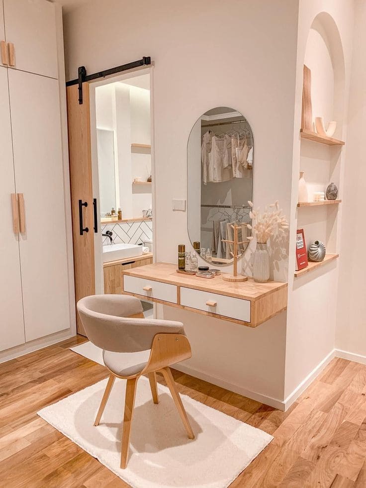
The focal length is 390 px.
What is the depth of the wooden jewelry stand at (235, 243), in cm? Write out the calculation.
Edges: (235, 223), (234, 282)
Real span ≈ 36.4 cm
Span in the image = √((235 − 234)² + (282 − 223)²) = 59 px
Depth = focal length × real span / span in the image = 390 × 36.4 / 59 = 240.6 cm
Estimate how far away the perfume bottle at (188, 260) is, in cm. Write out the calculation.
Edges: (188, 251), (187, 271)
Real span ≈ 13.5 cm
Span in the image = √((188 − 187)² + (271 − 251)²) = 20 px
Depth = focal length × real span / span in the image = 390 × 13.5 / 20 = 263.2 cm
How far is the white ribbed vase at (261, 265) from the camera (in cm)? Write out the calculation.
Edges: (261, 242), (261, 283)
Real span ≈ 23.9 cm
Span in the image = 283 − 242 = 41 px
Depth = focal length × real span / span in the image = 390 × 23.9 / 41 = 227.3 cm
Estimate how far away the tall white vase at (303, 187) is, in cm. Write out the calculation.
Edges: (303, 171), (302, 203)
Real span ≈ 20.0 cm
Span in the image = √((303 − 302)² + (203 − 171)²) = 32 px
Depth = focal length × real span / span in the image = 390 × 20.0 / 32 = 243.8 cm
